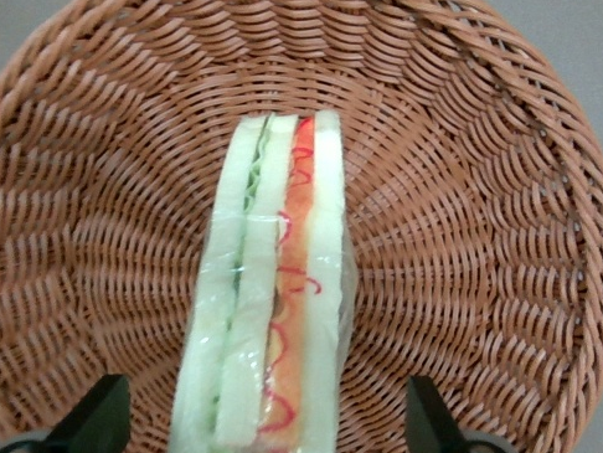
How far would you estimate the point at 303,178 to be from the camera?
182 mm

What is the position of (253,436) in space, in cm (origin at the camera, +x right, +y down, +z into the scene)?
(-1.3, 5.9, 13.5)

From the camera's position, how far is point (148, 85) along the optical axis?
0.751 feet

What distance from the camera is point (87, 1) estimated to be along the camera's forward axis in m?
0.191

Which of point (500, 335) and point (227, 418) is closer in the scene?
point (227, 418)

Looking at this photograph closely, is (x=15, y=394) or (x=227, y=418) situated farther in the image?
(x=15, y=394)

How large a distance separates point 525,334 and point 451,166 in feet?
0.280

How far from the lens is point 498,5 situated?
0.231 metres

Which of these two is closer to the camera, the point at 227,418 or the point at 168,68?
the point at 227,418

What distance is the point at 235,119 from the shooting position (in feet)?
0.756

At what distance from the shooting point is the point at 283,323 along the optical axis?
0.501 feet

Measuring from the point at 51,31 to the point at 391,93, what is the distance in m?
0.148

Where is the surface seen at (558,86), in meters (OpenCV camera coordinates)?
(0.098, -0.053, 0.182)

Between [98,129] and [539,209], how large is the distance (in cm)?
20.7

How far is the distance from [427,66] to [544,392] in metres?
0.151

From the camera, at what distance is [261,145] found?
0.640ft

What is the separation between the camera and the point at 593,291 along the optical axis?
19.0 centimetres
